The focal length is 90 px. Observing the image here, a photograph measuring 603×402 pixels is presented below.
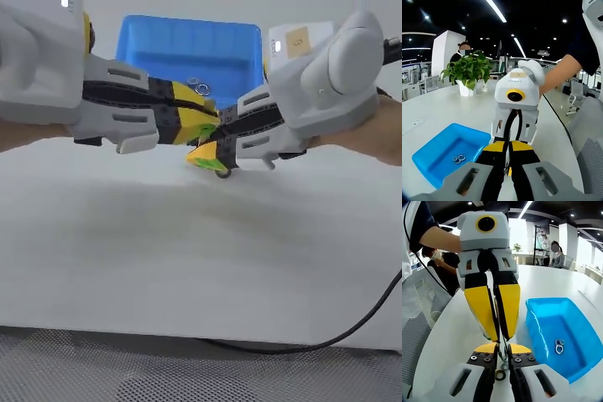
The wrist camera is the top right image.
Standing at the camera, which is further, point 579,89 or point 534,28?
point 534,28

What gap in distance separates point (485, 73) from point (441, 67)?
2899 mm

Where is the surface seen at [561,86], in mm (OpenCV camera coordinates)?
(3386, -795, 4319)

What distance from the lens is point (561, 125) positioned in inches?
11.92

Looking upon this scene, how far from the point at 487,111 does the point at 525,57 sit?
539.6 centimetres

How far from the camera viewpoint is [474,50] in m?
4.400

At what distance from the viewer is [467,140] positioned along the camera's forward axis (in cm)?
22.1

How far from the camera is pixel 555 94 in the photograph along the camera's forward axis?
3.963 meters

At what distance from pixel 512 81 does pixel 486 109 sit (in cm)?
34.1

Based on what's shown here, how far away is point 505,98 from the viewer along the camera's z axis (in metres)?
0.143

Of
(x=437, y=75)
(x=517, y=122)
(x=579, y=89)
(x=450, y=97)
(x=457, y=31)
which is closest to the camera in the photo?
(x=517, y=122)

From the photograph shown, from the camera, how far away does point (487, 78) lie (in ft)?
2.151

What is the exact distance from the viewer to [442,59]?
2.343 metres

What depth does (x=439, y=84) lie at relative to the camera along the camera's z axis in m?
2.314

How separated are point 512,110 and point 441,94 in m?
0.773

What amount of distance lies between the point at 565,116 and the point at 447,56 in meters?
4.092

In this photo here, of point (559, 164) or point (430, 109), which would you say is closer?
point (559, 164)

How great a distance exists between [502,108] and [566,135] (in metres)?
0.261

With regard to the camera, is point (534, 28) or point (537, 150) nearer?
point (537, 150)

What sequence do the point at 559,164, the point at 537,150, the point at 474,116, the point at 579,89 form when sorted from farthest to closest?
the point at 579,89 > the point at 474,116 > the point at 537,150 > the point at 559,164

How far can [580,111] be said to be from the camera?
232mm

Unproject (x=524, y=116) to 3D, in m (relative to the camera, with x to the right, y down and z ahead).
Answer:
(0.040, 0.030, 0.159)

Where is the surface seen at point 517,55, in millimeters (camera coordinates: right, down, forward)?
(883, -2787, 4942)
